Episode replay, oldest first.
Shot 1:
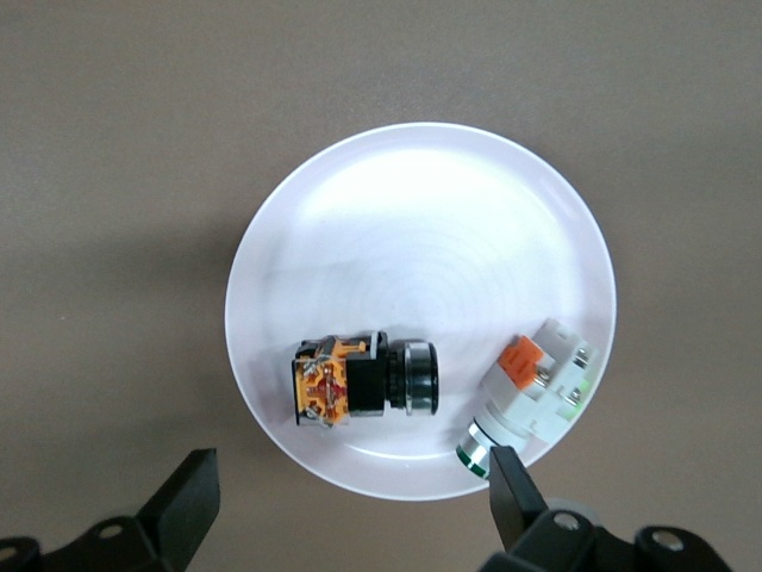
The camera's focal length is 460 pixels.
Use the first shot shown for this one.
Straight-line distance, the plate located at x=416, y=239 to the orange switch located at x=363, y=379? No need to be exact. Roughly 7 centimeters.
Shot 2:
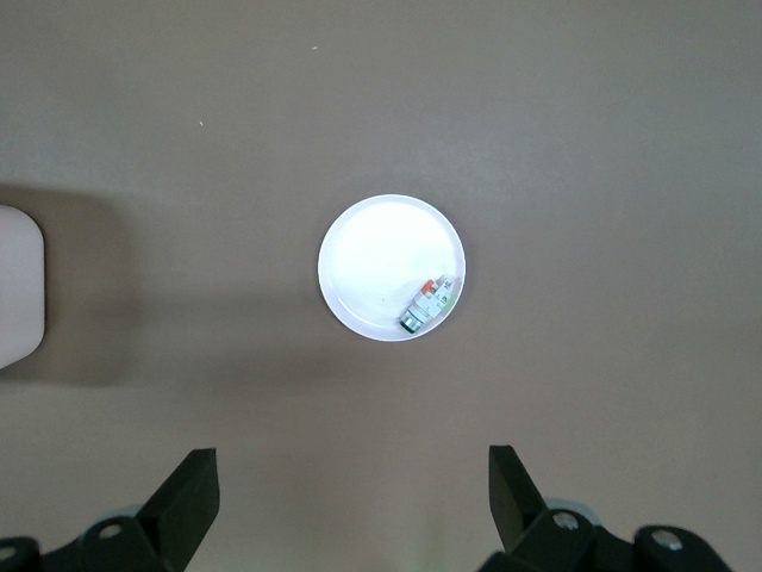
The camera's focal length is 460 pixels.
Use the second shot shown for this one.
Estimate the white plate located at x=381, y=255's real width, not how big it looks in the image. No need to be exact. I'd estimate 19 centimeters.
